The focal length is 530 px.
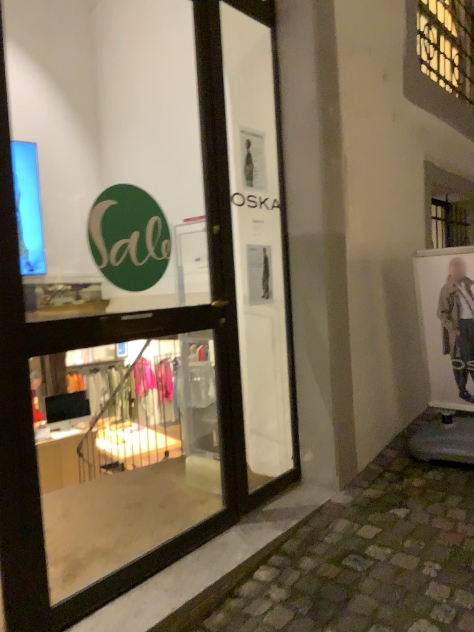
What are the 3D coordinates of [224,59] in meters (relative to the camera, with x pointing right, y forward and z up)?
(-0.06, 2.99, 1.41)

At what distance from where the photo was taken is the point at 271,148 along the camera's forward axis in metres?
2.86

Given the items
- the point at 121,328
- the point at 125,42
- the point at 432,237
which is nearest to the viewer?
the point at 121,328

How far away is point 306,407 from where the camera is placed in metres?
2.74

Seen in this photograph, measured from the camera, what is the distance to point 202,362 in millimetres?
3355

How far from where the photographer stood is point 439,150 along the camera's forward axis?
3971mm

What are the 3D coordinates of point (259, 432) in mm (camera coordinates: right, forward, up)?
(131, 2977, -692)

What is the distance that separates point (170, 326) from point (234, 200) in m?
1.18

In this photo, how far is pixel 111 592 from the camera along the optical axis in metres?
1.83

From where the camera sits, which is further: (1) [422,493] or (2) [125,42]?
(2) [125,42]

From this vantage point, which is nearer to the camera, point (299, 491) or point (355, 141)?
point (299, 491)

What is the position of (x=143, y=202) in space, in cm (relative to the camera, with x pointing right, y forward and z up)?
(-35, 197, 40)

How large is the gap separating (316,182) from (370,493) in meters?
1.55

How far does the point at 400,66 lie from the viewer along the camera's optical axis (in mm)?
3365

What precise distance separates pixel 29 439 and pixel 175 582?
76 centimetres

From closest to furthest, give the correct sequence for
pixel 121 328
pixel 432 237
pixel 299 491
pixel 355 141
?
pixel 121 328 → pixel 299 491 → pixel 355 141 → pixel 432 237

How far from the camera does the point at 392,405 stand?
3256 mm

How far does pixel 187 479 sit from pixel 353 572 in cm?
117

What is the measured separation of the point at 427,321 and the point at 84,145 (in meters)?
3.43

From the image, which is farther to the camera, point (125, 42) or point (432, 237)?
point (125, 42)

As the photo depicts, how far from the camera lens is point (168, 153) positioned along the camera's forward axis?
4.03 meters

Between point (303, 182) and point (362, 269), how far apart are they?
0.62 metres

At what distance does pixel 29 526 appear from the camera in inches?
64.3
